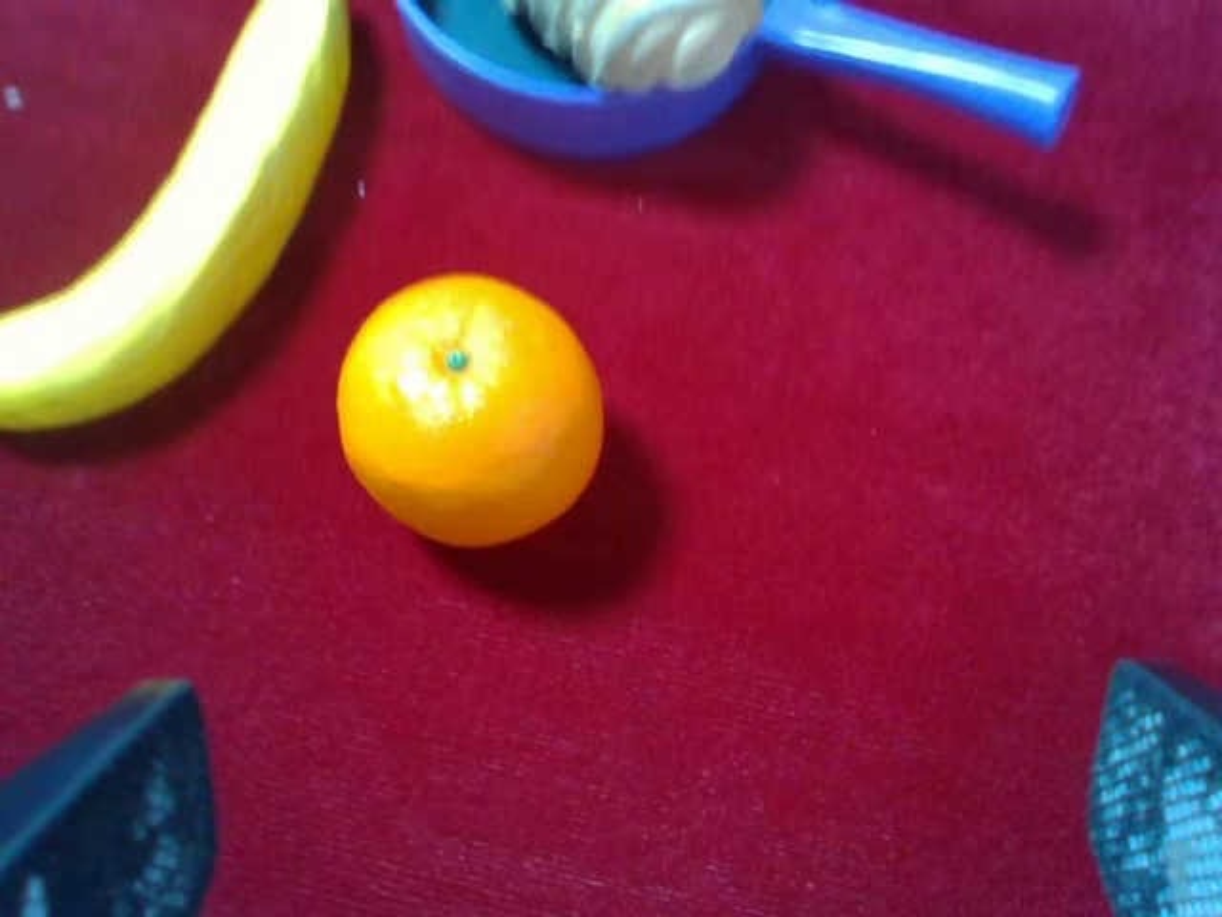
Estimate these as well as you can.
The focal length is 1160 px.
How wide is the orange at <470, 405> where the fingers would close on it?
Around 7.8 cm

What depth does the camera see the orange at <470, 405> at?
Around 30.5 cm

What is the direct line distance between the pan at <552, 106> and the orange at <470, 405>?
Around 12.5 cm

